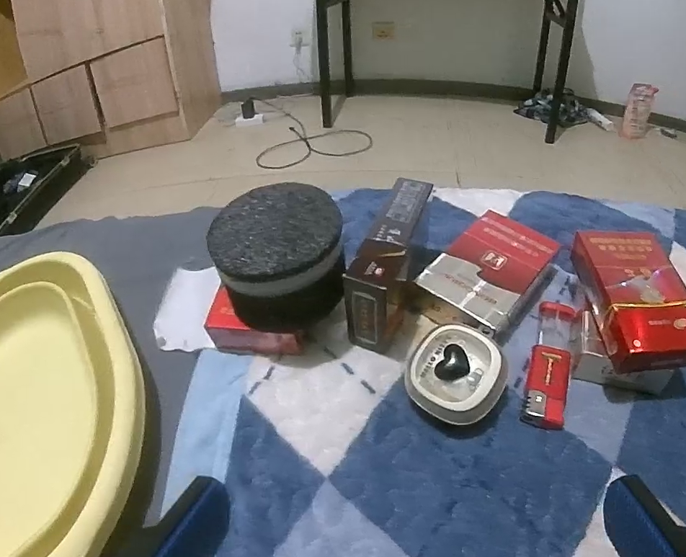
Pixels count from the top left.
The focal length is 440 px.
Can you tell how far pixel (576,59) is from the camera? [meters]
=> About 1.740 meters.
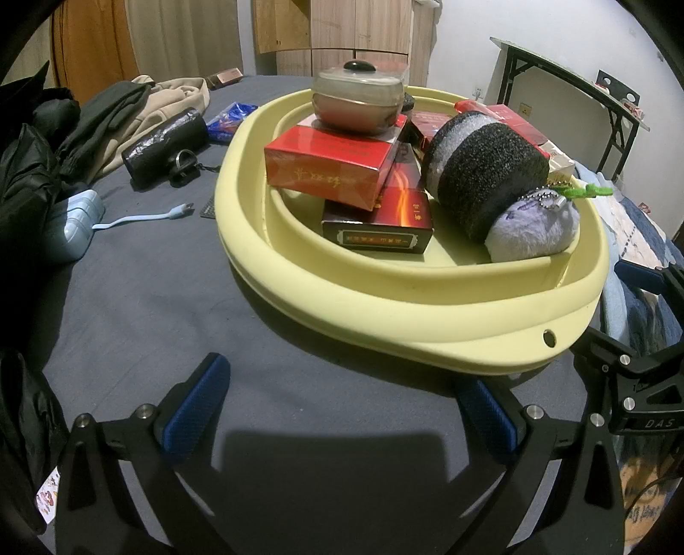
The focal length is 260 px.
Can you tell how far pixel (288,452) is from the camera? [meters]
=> About 0.083 meters.
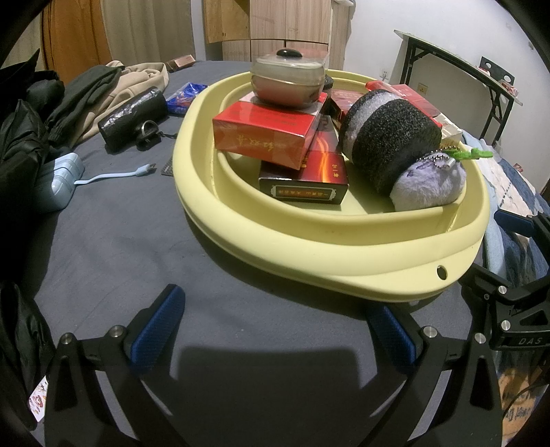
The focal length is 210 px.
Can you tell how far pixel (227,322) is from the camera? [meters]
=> About 0.094 meters.
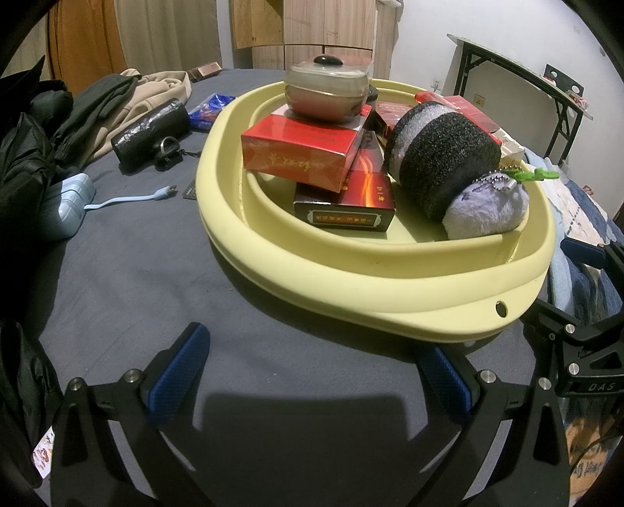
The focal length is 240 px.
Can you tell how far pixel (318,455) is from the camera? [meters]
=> About 0.073 meters.
